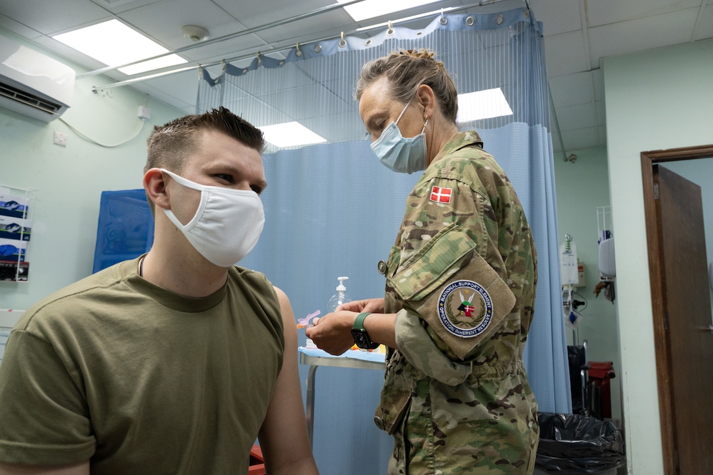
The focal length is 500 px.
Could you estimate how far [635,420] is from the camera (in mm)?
2973

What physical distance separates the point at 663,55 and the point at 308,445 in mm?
3405

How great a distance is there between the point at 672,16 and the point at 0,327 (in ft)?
14.3

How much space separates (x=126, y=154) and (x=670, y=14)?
13.1 feet

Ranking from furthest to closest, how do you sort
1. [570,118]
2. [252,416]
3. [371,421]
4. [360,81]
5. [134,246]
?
[570,118] > [134,246] > [371,421] > [360,81] > [252,416]

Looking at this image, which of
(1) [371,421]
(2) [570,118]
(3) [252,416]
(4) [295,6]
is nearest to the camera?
(3) [252,416]

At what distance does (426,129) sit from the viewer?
50.3 inches

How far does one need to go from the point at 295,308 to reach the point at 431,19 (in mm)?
1889

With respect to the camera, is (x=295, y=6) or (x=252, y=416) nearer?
(x=252, y=416)

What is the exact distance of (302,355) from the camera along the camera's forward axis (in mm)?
2053

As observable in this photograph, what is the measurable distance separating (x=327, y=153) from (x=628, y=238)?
6.39ft

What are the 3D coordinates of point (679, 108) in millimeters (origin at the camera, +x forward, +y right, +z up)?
(3115, 2012, 803)

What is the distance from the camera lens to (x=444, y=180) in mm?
978

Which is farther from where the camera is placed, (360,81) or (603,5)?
(603,5)

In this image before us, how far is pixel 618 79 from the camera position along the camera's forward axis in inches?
130

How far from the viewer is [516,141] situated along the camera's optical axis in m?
2.28

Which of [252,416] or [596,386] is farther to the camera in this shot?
[596,386]

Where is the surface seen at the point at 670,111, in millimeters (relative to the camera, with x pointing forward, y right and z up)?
(3137, 1965, 792)

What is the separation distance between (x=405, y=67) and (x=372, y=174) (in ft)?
4.35

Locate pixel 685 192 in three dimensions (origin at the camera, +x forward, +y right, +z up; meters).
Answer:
(3.44, 2.26, 0.31)

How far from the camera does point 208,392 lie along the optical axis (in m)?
0.85

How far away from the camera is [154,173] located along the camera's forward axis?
3.10 feet

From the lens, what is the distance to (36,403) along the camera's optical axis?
0.67 meters
